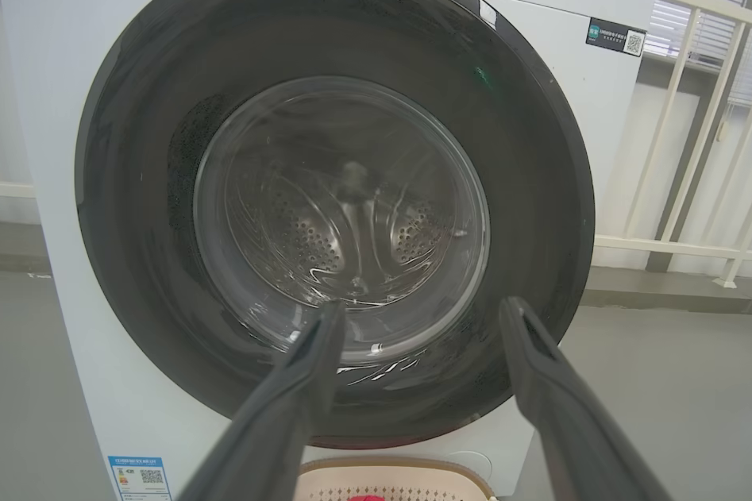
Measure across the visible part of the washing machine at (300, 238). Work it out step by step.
Actual size ~ 55.1 cm
Opposite edges: (46, 238), (592, 238)
Size in pixels = 592 - 46 = 546 px
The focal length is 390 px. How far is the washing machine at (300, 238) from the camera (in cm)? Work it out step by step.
Distance = focal length * actual size / size in pixels = 390 * 55.1 / 546 = 39.4 cm
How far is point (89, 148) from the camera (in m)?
0.330
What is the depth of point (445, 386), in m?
0.467
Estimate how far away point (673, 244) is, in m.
1.652
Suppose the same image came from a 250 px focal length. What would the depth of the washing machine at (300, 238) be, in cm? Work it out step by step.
Distance = focal length * actual size / size in pixels = 250 * 55.1 / 546 = 25.2 cm
